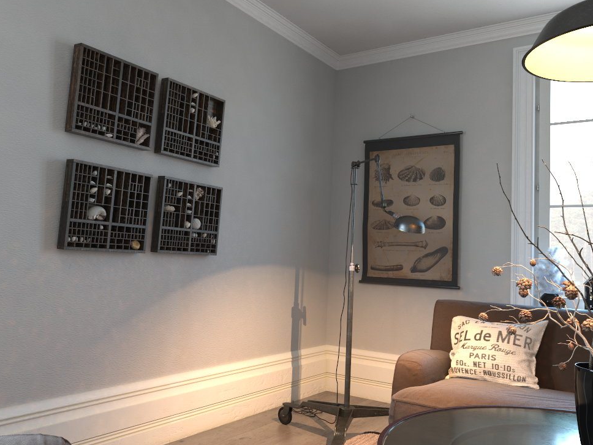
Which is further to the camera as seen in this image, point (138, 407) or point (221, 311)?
point (221, 311)

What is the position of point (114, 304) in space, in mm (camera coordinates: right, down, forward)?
(-919, 415, 2734)

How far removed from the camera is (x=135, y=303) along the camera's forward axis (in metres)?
2.84

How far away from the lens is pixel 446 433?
1773 mm

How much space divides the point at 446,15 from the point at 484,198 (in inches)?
50.7

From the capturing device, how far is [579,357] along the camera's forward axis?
2860mm

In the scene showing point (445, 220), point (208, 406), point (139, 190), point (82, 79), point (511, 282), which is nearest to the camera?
point (82, 79)

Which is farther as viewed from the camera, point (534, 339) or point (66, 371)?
point (534, 339)

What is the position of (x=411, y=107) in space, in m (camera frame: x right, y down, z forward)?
(0.89, -0.89, 4.20)

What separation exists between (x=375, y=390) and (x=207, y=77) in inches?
101

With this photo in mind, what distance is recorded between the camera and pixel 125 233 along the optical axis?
273cm

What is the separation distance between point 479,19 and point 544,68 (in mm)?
2189

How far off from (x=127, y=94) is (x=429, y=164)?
7.47ft

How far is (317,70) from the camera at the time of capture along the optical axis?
4.35 metres

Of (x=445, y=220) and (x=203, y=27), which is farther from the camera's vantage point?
(x=445, y=220)

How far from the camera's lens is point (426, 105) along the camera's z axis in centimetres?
413

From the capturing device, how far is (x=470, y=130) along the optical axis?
3.93 metres

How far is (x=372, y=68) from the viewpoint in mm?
4418

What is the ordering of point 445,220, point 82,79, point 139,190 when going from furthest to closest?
1. point 445,220
2. point 139,190
3. point 82,79

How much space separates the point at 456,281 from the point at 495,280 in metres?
0.26

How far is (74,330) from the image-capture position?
255 cm

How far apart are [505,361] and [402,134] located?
78.0 inches

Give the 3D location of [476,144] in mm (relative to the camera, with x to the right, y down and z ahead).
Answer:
(1292, -555, 3899)
